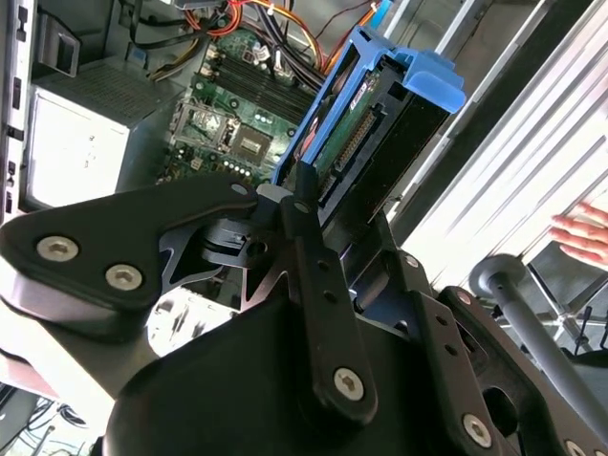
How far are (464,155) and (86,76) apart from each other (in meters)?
0.35

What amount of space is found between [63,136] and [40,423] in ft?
8.24

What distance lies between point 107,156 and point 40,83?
0.07 metres

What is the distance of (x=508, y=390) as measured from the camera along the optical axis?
0.308 ft

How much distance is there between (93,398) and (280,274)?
0.155 feet

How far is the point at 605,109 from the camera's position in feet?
1.43

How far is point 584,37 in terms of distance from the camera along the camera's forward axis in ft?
1.31

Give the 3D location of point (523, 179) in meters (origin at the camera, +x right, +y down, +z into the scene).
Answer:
(0.284, -0.063, 0.486)

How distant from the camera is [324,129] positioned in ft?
0.50

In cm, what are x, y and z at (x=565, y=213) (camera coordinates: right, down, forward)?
(35.6, -2.0, 51.1)

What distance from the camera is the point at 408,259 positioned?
125 millimetres

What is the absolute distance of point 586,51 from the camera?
405 mm

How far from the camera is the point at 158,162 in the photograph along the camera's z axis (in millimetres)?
464

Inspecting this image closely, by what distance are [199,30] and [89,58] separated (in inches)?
5.16

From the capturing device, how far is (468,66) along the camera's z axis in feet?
1.20

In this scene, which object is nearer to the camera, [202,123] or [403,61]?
[403,61]

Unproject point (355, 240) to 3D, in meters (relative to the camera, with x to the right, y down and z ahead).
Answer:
(0.019, 0.005, 0.142)

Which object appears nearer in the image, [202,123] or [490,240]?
[202,123]

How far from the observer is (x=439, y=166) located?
12.00 inches

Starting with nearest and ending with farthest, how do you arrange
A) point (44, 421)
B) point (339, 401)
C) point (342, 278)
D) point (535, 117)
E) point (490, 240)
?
point (339, 401)
point (342, 278)
point (535, 117)
point (490, 240)
point (44, 421)

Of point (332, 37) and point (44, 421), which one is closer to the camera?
point (332, 37)

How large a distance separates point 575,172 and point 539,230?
0.09 metres

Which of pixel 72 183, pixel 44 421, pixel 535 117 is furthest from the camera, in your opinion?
pixel 44 421
